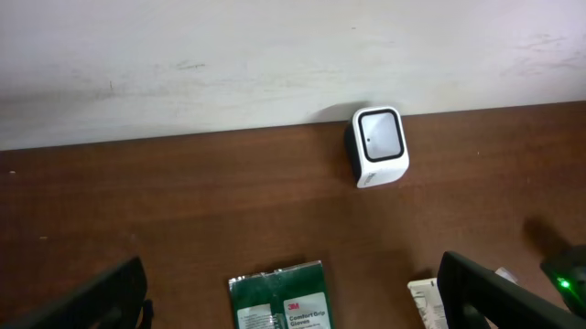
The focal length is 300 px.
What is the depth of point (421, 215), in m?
0.53
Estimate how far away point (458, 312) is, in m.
0.09
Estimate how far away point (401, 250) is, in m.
0.50
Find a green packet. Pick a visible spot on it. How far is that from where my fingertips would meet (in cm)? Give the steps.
Where the fingertips would meet: pixel (292, 270), depth ≈ 9.5 cm
Green packet: pixel (279, 298), depth ≈ 43.7 cm
Ahead = object depth − fingertip depth = 43.7 − 9.5 = 34.2 cm
Right of the fingertips ≈ -2.2 cm
Down from the fingertips ≈ 16.2 cm
Distance = √(ahead² + right² + down²) = √(34.2² + (-2.2)² + 16.2²) = 37.9 cm
